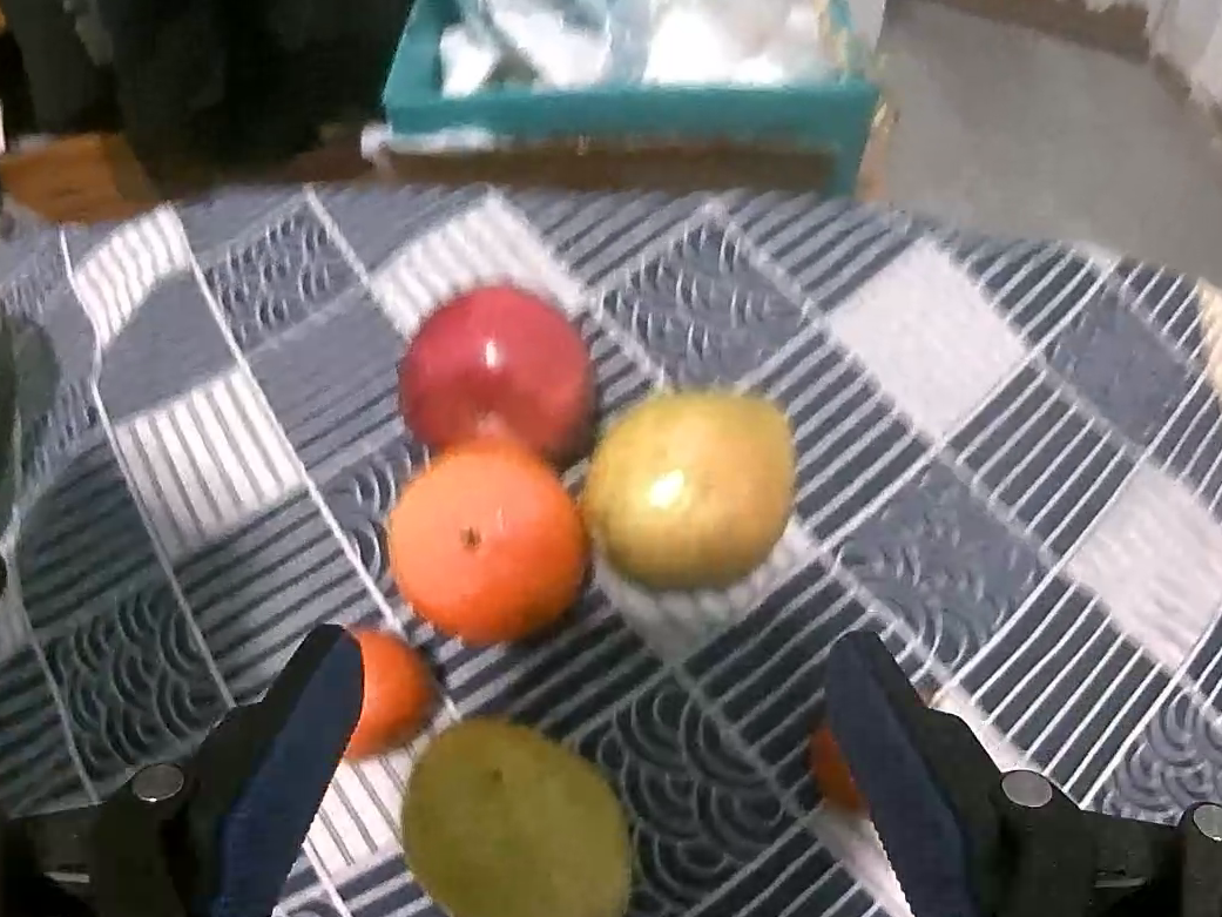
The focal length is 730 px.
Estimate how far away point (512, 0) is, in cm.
46.9
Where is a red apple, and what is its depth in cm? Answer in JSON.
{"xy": [495, 363], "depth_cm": 24.1}
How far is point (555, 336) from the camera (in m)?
0.246
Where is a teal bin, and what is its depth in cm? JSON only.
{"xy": [829, 113], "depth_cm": 44.1}
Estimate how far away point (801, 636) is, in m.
0.249
